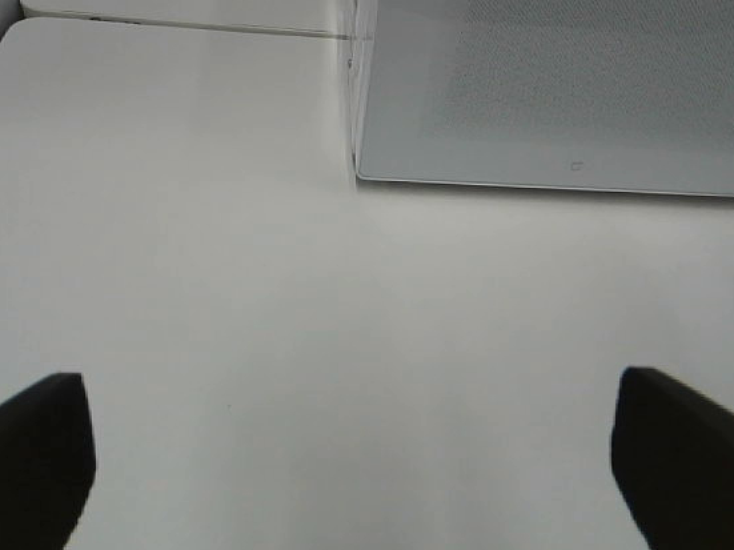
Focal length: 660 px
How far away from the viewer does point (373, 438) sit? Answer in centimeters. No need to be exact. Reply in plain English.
The range from the camera to point (373, 438) is 37 cm.

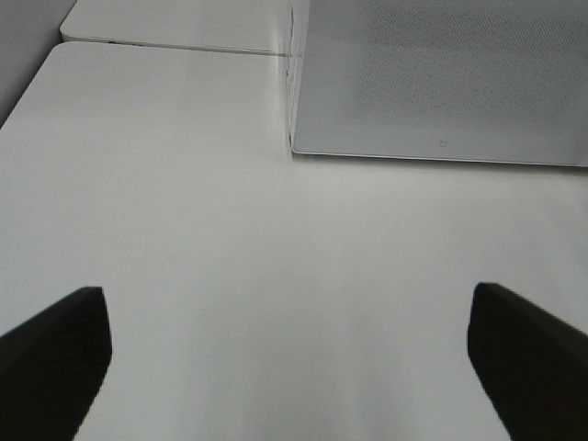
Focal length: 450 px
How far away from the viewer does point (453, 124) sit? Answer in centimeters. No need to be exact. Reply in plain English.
The range from the camera to point (453, 124) is 46 cm.

